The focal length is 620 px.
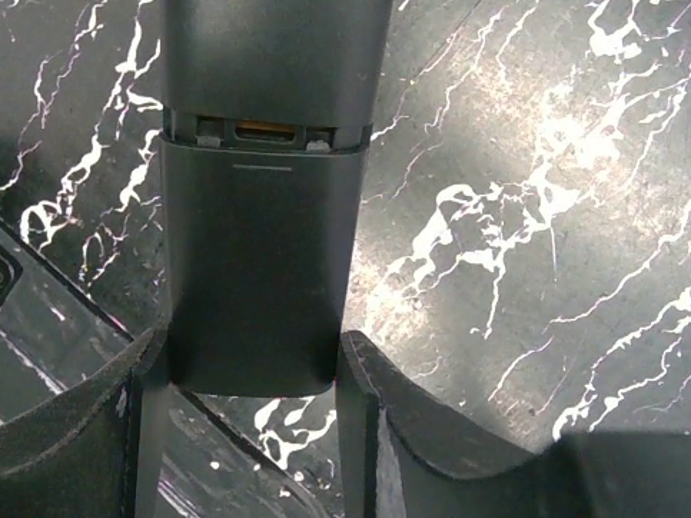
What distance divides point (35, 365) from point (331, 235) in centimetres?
38.2

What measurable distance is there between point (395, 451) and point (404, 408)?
0.018 m

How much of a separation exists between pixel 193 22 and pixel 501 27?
0.277 m

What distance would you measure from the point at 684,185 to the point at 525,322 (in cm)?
10.9

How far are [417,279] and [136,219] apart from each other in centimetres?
18.1

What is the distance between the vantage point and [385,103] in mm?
355

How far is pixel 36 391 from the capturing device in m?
0.425

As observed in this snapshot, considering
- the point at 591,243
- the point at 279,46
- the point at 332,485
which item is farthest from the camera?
the point at 332,485

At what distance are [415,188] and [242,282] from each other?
0.249 metres

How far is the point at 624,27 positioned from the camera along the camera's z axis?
33.3 cm

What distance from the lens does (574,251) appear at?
0.358 meters

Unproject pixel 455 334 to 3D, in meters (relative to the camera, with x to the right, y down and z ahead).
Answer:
(0.064, 0.045, 0.376)

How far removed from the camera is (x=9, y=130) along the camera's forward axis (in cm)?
38.9

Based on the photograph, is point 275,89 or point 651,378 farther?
point 651,378

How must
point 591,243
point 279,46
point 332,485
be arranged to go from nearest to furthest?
point 279,46 < point 591,243 < point 332,485

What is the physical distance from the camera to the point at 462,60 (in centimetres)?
34.5

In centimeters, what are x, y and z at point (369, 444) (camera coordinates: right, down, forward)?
(0.3, 2.7, 8.9)

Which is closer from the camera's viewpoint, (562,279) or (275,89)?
(275,89)

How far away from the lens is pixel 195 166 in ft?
0.367

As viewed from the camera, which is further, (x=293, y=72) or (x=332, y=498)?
(x=332, y=498)

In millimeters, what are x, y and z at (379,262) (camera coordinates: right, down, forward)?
(19, 2, 374)

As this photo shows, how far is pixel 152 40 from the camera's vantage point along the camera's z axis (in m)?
0.365

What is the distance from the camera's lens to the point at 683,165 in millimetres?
342
